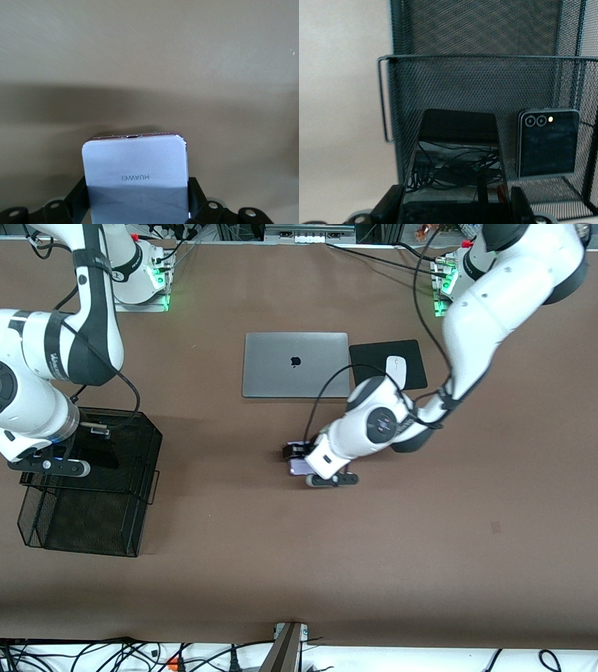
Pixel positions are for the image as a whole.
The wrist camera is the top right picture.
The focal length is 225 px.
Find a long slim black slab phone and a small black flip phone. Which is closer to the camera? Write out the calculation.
Long slim black slab phone: at (454, 147), depth: about 18.6 cm
Small black flip phone: at (547, 144), depth: about 29.0 cm
Depths: 18.6 < 29.0
Closer to the camera: long slim black slab phone
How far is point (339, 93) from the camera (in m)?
0.35
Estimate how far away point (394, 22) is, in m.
0.24
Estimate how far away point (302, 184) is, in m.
0.38
